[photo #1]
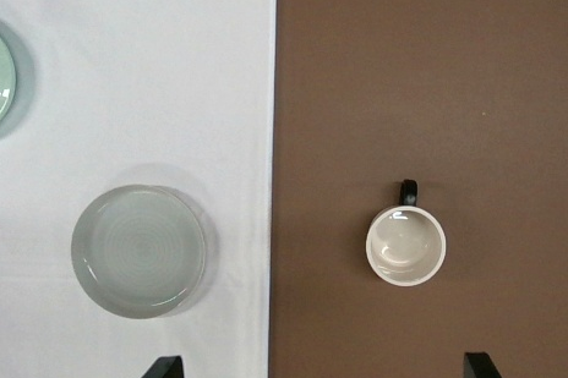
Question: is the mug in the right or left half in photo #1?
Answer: right

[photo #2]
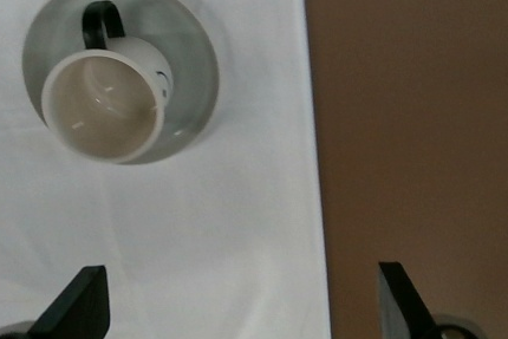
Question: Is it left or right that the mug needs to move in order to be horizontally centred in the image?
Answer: right

